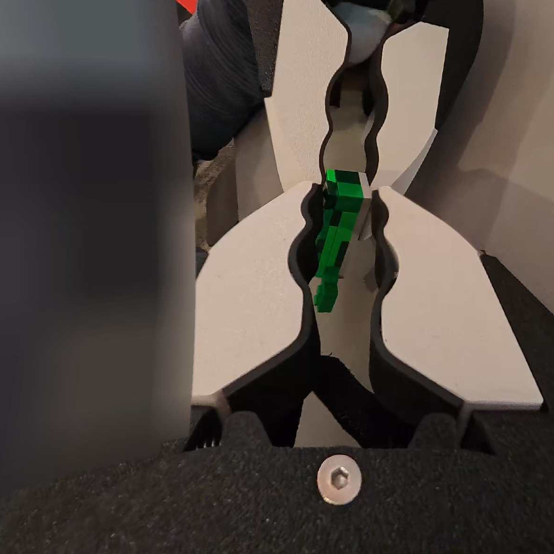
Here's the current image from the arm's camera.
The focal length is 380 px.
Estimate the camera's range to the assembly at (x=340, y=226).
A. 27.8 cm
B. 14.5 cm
B. 14.5 cm
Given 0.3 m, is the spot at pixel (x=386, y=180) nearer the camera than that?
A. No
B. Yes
B. Yes
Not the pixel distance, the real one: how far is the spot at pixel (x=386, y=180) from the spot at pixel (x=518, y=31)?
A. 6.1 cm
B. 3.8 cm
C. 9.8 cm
C. 9.8 cm
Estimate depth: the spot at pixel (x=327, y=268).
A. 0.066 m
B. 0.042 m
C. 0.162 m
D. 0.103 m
C. 0.162 m
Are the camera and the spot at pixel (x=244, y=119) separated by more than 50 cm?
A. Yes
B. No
B. No
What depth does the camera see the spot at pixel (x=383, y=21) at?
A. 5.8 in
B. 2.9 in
A. 5.8 in
